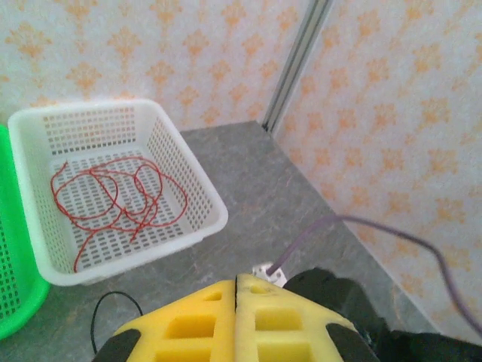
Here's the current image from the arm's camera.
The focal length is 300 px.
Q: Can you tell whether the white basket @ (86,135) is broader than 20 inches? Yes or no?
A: No.
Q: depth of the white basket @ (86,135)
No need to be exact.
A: 59 centimeters.
